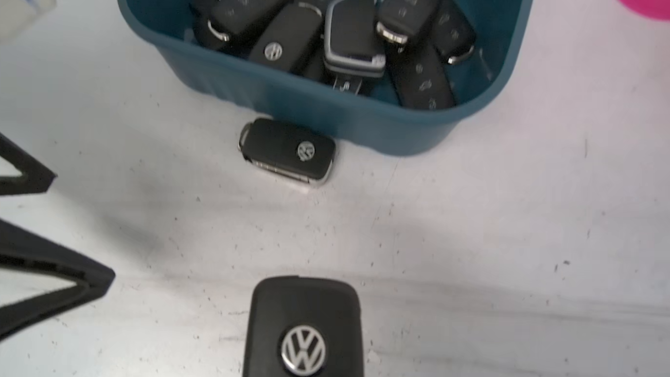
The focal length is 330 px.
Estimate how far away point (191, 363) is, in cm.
20.8
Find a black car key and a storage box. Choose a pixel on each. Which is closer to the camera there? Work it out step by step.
Black car key: pixel (303, 341), depth: about 8.9 cm
Storage box: pixel (375, 123), depth: about 19.2 cm
Compare the depths: 8.9 < 19.2
Closer to the camera: black car key
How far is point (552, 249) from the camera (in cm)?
21.2
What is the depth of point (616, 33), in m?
0.250
